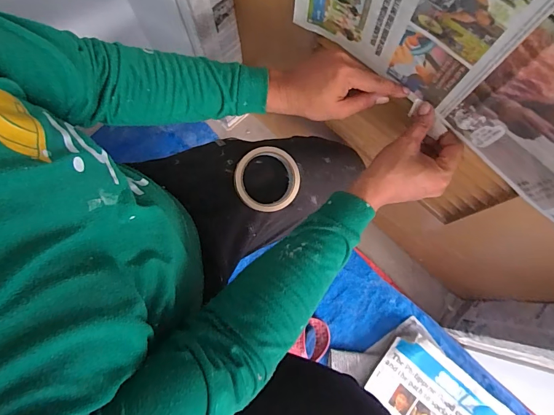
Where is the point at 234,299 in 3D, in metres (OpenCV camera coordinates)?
(-0.048, 0.101, 0.414)

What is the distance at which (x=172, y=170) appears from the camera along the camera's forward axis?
0.55 metres

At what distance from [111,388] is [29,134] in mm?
192

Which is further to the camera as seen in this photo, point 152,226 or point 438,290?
point 438,290

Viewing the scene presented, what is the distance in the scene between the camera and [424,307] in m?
0.85

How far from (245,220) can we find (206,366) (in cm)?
25.6

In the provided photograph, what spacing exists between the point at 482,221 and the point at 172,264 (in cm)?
45.1

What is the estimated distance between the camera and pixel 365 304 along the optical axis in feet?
2.86

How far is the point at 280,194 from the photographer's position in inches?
22.81

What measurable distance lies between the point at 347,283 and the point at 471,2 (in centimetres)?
68.1

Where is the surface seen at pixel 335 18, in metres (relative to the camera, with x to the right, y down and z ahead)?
(0.073, -0.240, 0.445)

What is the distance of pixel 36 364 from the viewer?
216 millimetres

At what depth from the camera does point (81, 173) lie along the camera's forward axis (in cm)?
29.7

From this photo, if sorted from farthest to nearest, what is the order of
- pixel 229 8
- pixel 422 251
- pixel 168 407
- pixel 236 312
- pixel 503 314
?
1. pixel 422 251
2. pixel 503 314
3. pixel 229 8
4. pixel 236 312
5. pixel 168 407

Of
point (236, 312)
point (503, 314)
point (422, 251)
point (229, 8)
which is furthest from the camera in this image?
point (422, 251)

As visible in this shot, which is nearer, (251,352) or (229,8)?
(251,352)

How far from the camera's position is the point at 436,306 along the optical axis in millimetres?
845

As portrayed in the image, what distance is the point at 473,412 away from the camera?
2.653ft

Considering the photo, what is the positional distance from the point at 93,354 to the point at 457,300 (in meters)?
0.79

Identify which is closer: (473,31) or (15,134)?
(15,134)

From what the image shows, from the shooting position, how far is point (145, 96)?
0.43 m

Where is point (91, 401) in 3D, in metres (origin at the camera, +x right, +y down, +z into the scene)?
(-0.118, 0.123, 0.238)

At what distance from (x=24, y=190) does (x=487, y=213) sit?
551 mm
